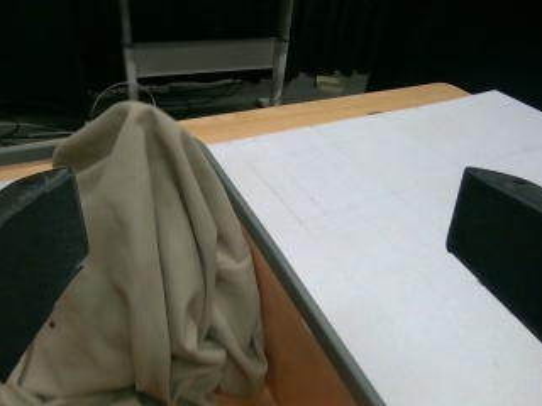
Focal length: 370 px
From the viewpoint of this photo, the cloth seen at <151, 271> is 153 mm away.
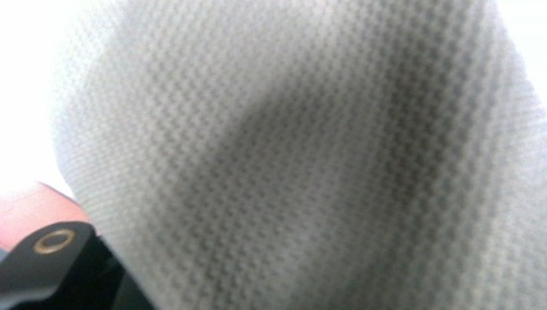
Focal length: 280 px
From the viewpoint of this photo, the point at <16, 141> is 220 mm away.
